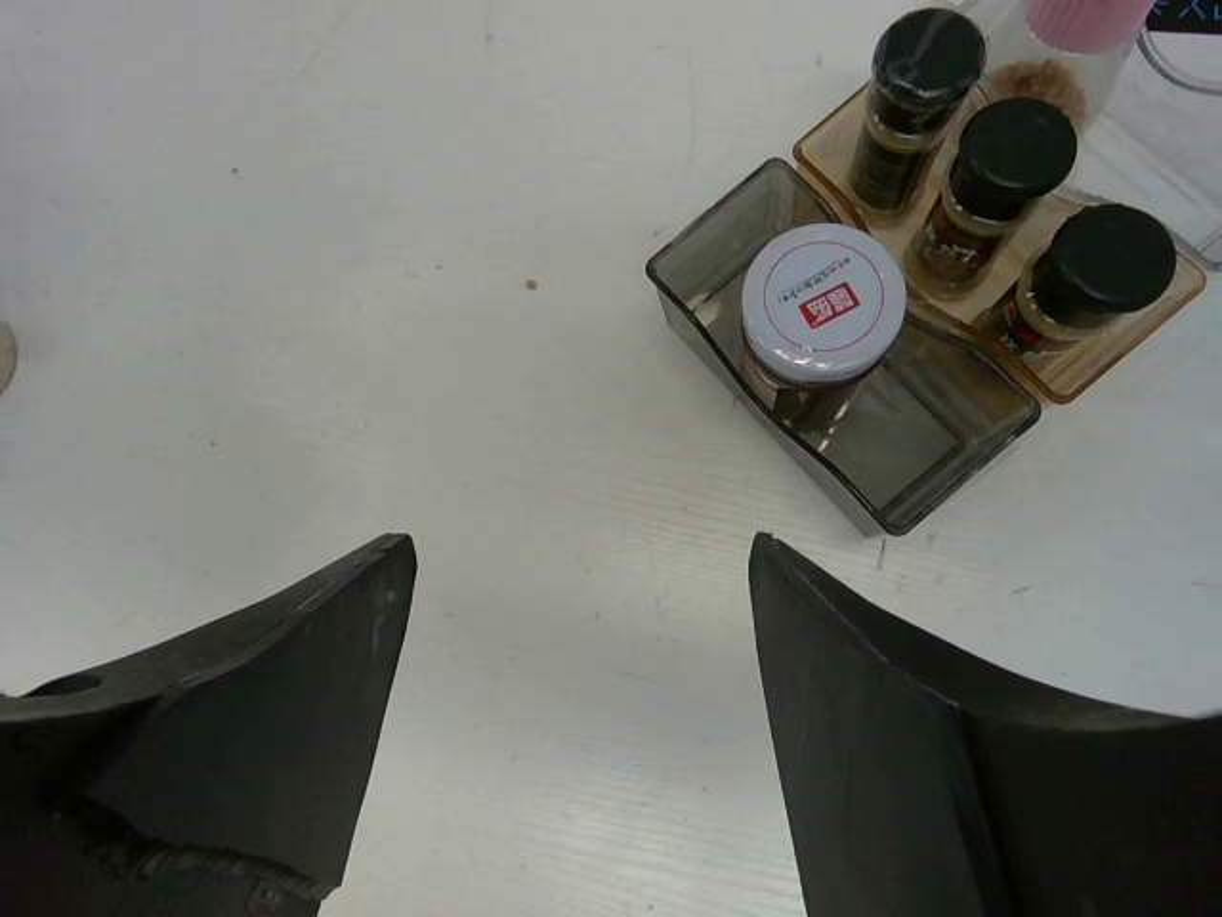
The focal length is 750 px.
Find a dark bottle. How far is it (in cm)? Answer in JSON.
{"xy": [930, 56], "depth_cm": 28.4}
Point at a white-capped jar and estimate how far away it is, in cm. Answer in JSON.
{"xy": [825, 295], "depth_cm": 28.3}
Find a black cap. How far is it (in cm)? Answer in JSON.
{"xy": [1020, 142], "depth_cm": 27.3}
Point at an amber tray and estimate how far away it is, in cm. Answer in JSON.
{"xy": [825, 151], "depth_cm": 33.9}
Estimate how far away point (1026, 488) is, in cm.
35.3
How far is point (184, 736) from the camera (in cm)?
7.2
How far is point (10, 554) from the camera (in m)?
0.43
